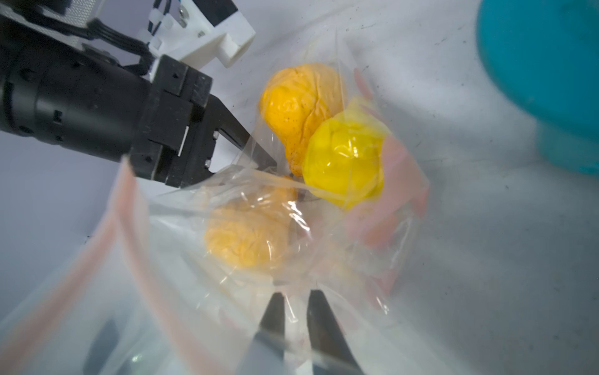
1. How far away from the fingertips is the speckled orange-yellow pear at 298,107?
About 4.3 in
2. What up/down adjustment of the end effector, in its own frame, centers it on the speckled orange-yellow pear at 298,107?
2.6 in up
